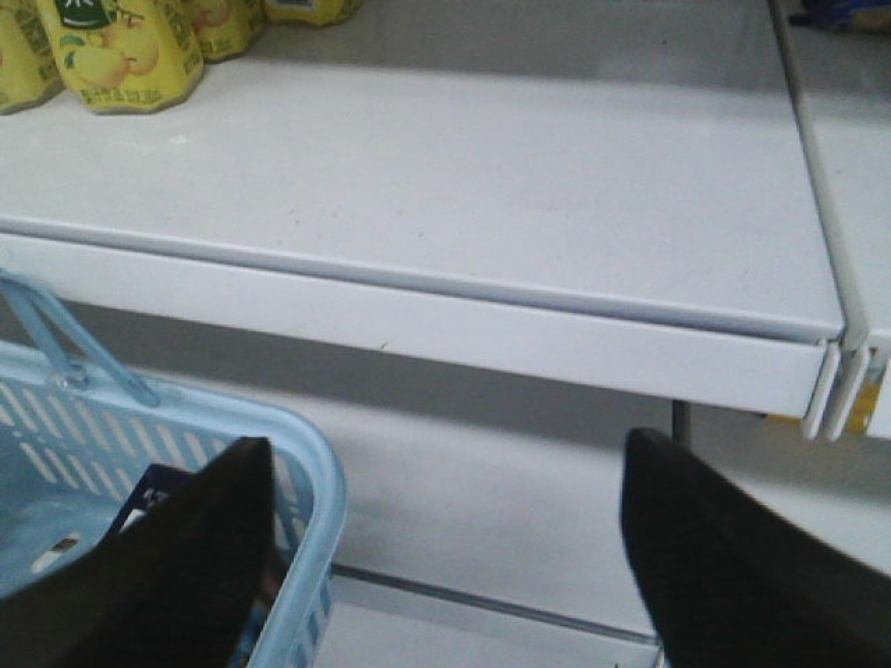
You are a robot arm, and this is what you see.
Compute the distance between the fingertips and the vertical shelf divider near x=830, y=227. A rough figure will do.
Approx. 9 inches.
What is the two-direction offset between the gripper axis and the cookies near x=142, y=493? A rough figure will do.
Left 6 inches / down 5 inches.
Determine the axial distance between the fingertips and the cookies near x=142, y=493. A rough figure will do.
Approx. 7 inches.
